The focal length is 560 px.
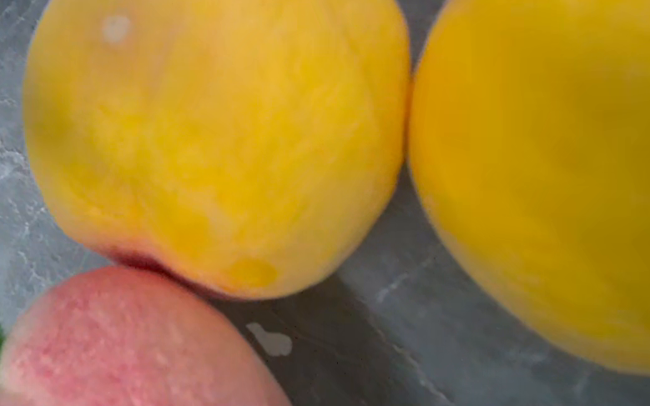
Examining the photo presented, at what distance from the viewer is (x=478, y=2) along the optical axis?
99mm

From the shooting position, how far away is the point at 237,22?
88mm

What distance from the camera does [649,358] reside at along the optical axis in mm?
100

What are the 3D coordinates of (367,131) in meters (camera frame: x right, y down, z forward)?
(0.006, -0.011, 0.098)

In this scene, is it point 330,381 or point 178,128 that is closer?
point 178,128

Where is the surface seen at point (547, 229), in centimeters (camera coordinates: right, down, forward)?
(2.8, 0.3, 9.2)

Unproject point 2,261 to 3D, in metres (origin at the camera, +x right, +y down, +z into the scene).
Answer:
(-0.096, 0.017, 0.150)

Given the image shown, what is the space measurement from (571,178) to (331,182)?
31 mm

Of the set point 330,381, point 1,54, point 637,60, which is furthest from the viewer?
point 1,54

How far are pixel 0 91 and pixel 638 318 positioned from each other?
17.2 cm

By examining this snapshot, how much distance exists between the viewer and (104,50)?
87 millimetres

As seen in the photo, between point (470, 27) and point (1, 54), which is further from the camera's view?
point (1, 54)

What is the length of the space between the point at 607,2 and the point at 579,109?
13 millimetres

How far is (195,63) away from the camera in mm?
86

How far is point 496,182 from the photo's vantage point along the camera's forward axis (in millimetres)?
95

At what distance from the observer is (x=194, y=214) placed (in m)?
0.091

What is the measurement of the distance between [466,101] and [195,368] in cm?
5.6

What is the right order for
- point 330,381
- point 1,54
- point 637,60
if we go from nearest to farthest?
point 637,60 < point 330,381 < point 1,54

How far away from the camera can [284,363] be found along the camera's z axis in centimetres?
14.0

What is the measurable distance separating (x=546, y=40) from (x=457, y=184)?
23 mm

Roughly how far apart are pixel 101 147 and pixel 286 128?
0.031m

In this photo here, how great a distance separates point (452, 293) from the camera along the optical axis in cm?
14.4
